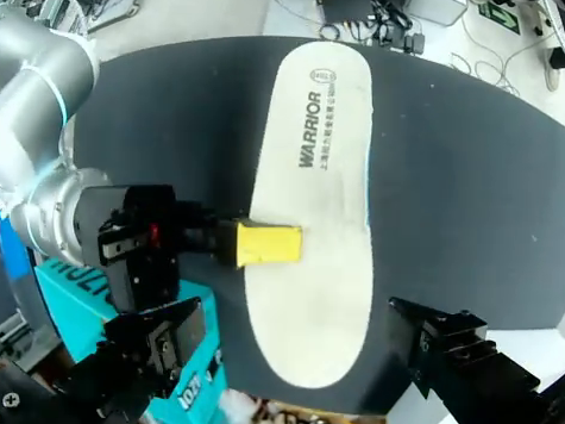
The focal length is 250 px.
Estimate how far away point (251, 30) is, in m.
0.914
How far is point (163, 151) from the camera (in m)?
0.350
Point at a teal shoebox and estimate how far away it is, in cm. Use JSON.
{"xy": [89, 294], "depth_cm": 29.7}
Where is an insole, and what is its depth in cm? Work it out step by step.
Pixel: (308, 306)
Opposite edges: (250, 214), (366, 214)
Apparent span = 366 - 250 = 116 px
Real span: about 7.1 cm
Depth = focal length * real span / apparent span = 250 * 7.1 / 116 = 15.3 cm
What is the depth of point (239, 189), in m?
0.343
